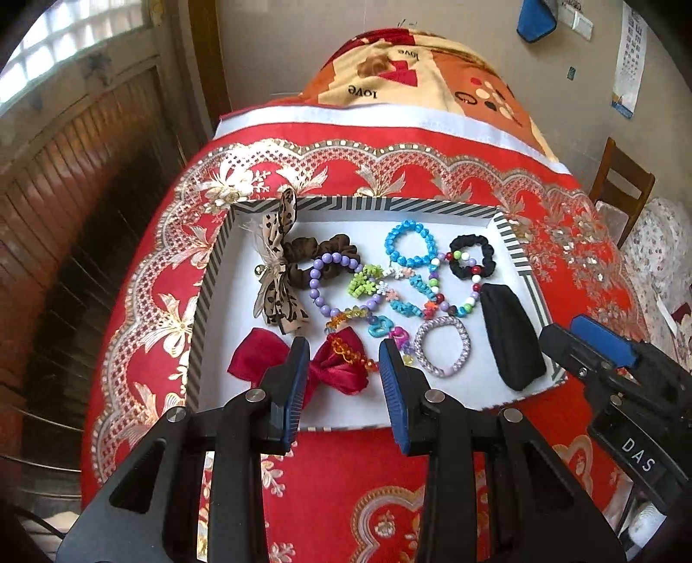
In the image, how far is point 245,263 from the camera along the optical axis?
10.56 inches

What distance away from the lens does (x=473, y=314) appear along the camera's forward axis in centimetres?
24.6

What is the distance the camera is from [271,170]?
34.2cm

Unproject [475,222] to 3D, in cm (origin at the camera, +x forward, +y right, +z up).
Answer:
(31.0, 17.2, 7.9)

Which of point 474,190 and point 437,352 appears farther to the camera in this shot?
point 474,190

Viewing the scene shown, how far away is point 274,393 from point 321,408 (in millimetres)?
131

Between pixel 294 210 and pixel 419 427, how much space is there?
0.225 metres

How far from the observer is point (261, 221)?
0.959 feet

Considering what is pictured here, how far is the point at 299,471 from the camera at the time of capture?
0.169 metres

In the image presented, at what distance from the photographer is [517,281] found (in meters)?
0.258

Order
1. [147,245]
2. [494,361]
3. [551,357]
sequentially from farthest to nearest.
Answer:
[147,245]
[494,361]
[551,357]

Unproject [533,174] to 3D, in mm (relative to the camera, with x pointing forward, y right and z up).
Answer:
(360, 345, 197)

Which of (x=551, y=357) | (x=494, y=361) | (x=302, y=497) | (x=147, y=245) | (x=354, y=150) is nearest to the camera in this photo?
(x=551, y=357)

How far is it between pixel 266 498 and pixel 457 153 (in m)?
0.484

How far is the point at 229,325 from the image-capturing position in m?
0.228

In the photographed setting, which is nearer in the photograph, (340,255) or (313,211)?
(340,255)

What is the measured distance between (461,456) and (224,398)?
19.7 cm

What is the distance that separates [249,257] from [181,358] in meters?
0.128

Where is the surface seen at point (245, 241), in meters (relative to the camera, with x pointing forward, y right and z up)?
(0.281, -0.108, 0.047)

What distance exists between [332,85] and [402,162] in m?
0.213

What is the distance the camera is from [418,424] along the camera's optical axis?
7.0 centimetres

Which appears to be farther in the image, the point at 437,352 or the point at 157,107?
the point at 157,107

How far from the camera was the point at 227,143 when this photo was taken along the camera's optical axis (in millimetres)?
357
